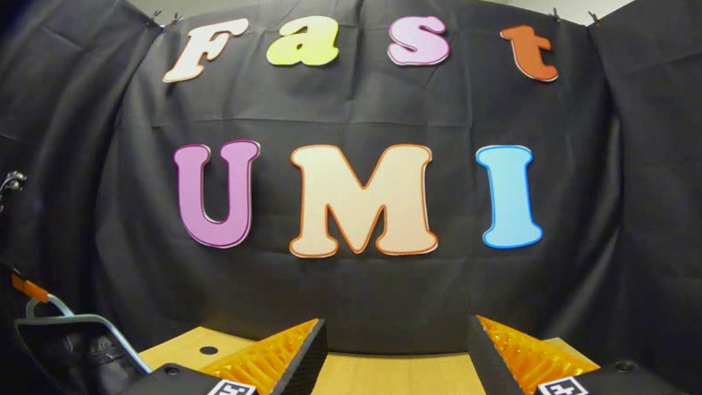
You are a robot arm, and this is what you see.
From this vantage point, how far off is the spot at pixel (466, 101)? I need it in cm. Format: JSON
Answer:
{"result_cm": 68.6}
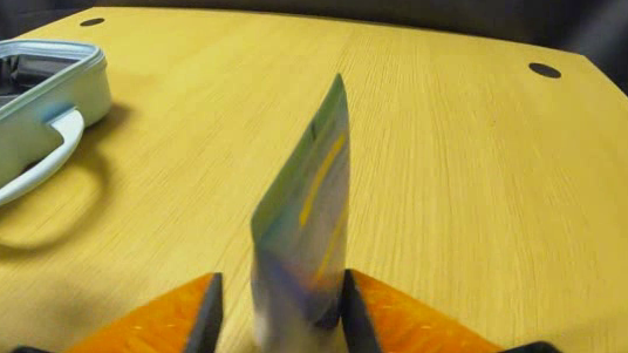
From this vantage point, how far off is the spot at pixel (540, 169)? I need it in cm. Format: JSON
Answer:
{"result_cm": 30.7}
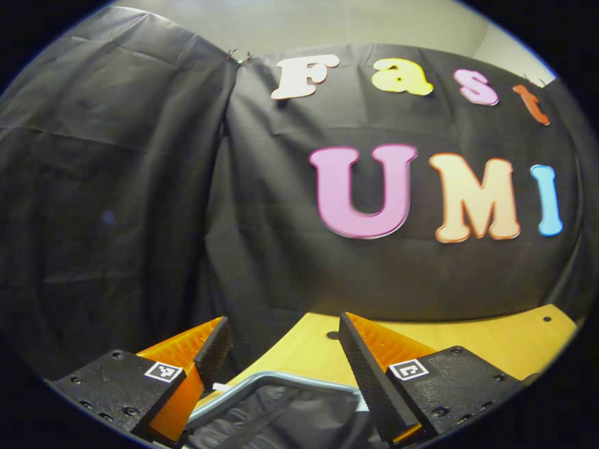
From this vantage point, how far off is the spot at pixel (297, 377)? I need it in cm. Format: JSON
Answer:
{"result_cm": 29.3}
